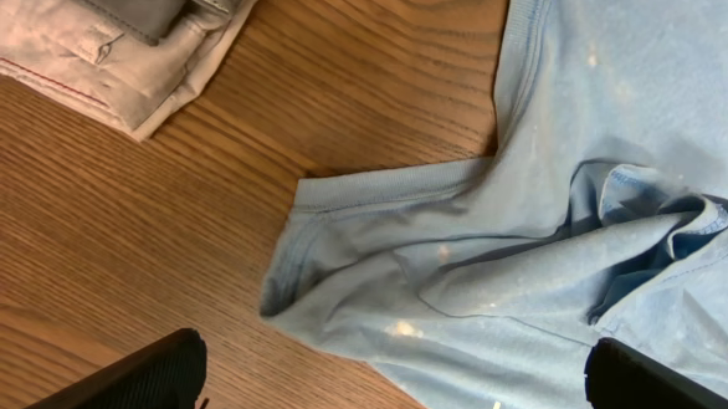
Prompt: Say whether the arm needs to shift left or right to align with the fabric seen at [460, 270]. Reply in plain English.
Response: Pretty sure it's right.

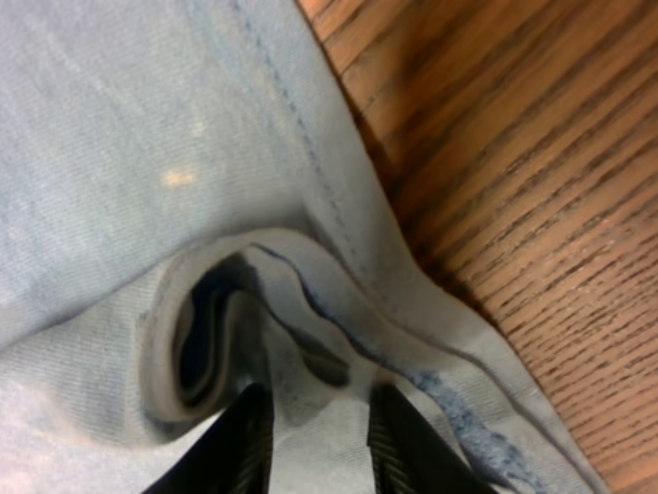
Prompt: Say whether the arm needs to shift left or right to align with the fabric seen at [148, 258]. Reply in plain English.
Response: Pretty sure it's left.

